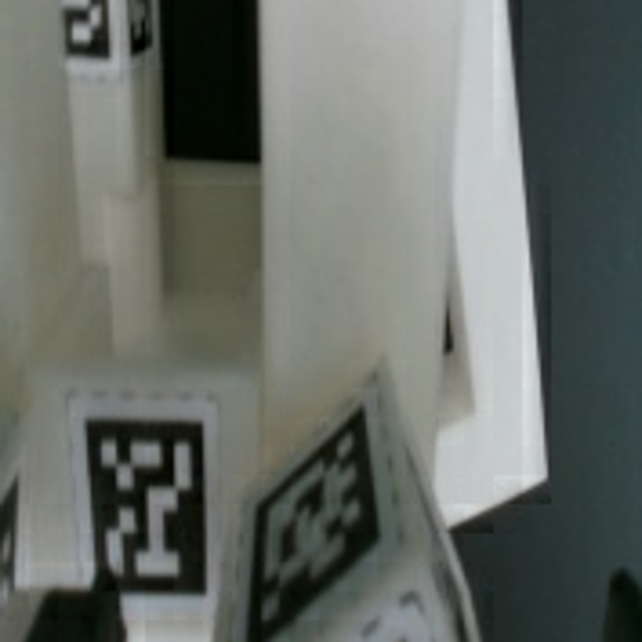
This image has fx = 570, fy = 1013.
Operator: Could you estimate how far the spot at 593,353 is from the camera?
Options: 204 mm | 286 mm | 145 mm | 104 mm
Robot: 204 mm
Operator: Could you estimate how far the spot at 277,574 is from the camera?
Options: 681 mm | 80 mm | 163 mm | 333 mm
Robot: 80 mm
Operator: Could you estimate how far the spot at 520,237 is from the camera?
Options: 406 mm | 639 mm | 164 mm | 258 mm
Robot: 164 mm
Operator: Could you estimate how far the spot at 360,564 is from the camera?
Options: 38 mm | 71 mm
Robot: 71 mm
